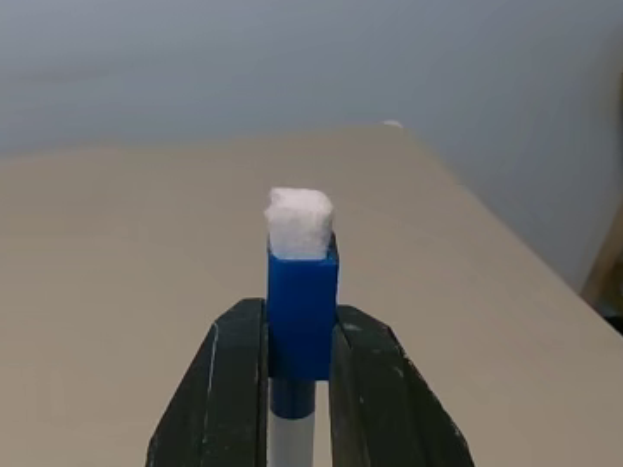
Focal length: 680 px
Report the depth value at point (449, 115). No need to be exact.
Answer: 153 cm.
please estimate depth for point (353, 38)
No need to be exact.
Answer: 142 cm.
From this vantage point, how far off is point (49, 120)? No need to be exact.
Answer: 137 cm.
